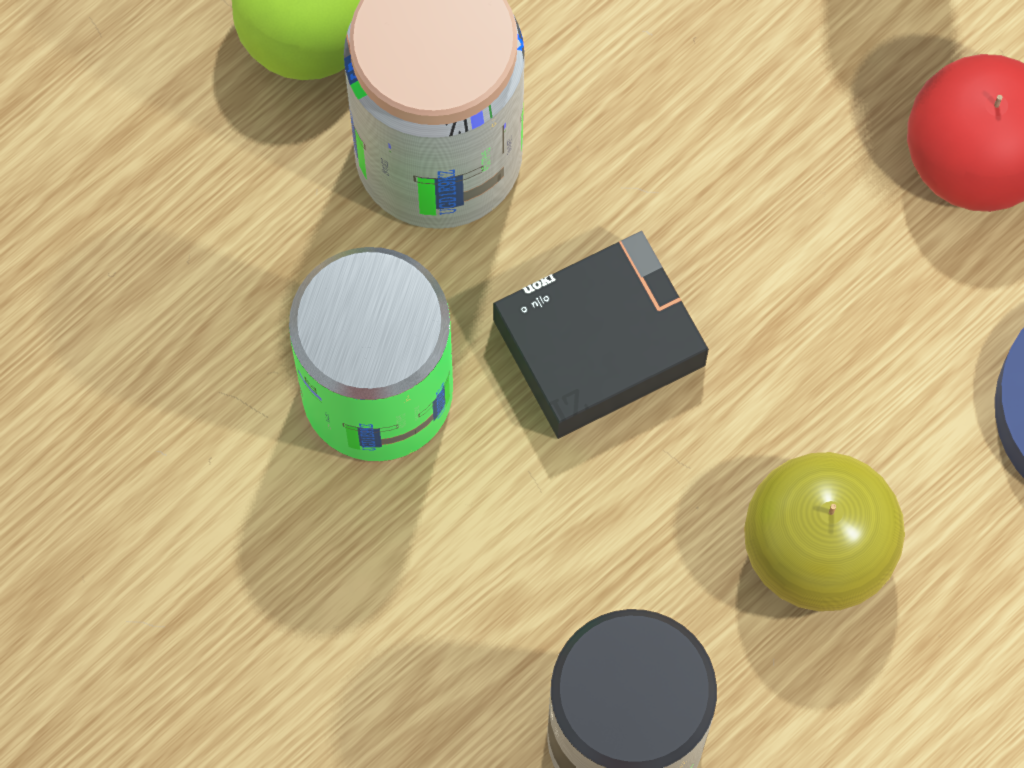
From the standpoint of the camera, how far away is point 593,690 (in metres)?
1.45

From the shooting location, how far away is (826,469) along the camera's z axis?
60.21 inches

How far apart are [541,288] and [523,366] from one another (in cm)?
3.9

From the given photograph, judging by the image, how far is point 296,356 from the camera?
4.928 ft

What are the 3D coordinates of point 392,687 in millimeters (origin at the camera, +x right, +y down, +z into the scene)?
(-57, 145, 1562)

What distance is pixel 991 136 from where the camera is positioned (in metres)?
1.57

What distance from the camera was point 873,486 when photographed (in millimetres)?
1529

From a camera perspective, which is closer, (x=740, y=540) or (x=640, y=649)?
(x=640, y=649)

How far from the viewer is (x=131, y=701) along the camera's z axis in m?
1.56

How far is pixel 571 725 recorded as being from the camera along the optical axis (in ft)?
4.74

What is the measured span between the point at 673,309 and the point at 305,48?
221mm

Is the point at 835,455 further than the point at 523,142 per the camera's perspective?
No

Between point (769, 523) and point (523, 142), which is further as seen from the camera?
point (523, 142)

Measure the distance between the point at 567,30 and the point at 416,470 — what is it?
244 millimetres

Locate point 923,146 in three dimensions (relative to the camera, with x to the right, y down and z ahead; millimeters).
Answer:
(200, -116, 1593)

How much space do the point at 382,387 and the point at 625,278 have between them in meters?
0.16

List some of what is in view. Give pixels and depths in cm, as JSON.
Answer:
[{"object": "can", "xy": [631, 694], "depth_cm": 145.0}]

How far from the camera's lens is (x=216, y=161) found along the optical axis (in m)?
1.64
